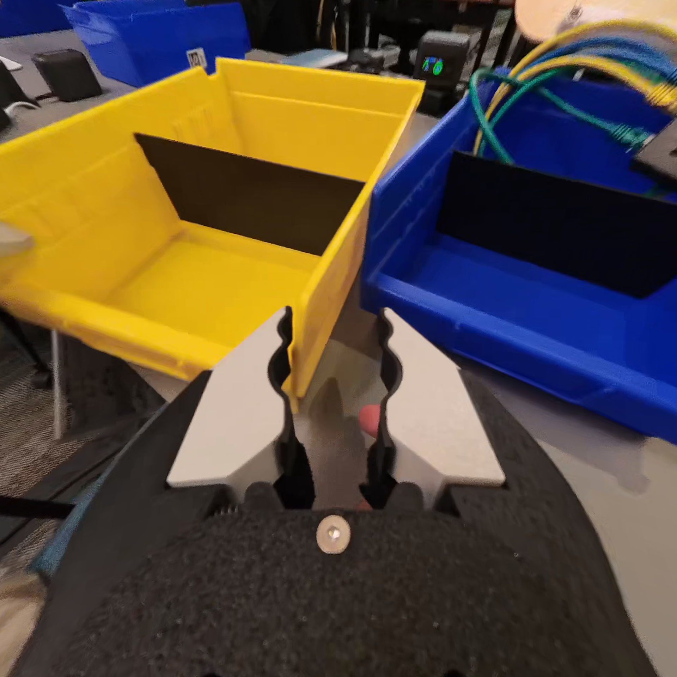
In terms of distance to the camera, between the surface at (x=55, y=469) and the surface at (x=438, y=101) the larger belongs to the surface at (x=55, y=469).
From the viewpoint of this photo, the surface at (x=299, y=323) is 4.8 inches away.
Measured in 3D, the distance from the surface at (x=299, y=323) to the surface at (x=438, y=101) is 22.0 inches.
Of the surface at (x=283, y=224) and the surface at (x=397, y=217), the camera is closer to the surface at (x=397, y=217).
